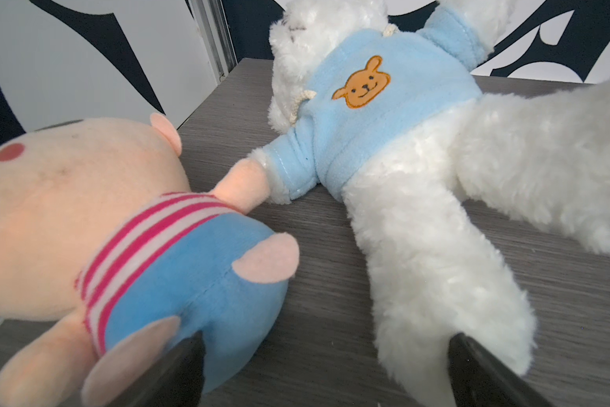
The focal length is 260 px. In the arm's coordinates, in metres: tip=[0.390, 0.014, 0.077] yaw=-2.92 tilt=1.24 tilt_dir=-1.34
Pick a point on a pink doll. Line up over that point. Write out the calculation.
Pink doll: pixel (79, 229)
Where the gripper would land: (322, 393)
Offset right in the image: about -0.103 m
Offset up in the image: about 0.043 m
Image right, in the arm's axes = (cos(yaw), sin(yaw)) = (cos(-2.92), sin(-2.92)) = (-0.976, -0.220)
Image up, in the arm's axes = (-sin(yaw), cos(yaw)) = (0.220, -0.976)
Move = offset right * image right + offset up * image up = -0.103 * (-0.976, -0.220) + 0.043 * (0.220, -0.976) = (0.110, -0.019) m
Goal = tip + move = (0.390, 0.014) + (0.110, -0.019) = (0.500, -0.005) m
Length of the move = sqrt(0.110^2 + (-0.019)^2) = 0.112 m
Already lined up (within 0.02 m)? 0.112 >= 0.02, so no
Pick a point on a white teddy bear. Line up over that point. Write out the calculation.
White teddy bear: pixel (408, 148)
Where the gripper would land: (322, 393)
Offset right in the image: about 0.052 m
Offset up in the image: about 0.101 m
Image right, in the arm's axes = (cos(yaw), sin(yaw)) = (cos(-2.92), sin(-2.92)) = (-0.976, -0.220)
Image up, in the arm's axes = (-sin(yaw), cos(yaw)) = (0.220, -0.976)
Move = offset right * image right + offset up * image up = 0.052 * (-0.976, -0.220) + 0.101 * (0.220, -0.976) = (-0.029, -0.110) m
Goal = tip + move = (0.390, 0.014) + (-0.029, -0.110) = (0.361, -0.096) m
Length of the move = sqrt((-0.029)^2 + (-0.110)^2) = 0.114 m
Already lined up (within 0.02 m)? 0.114 >= 0.02, so no
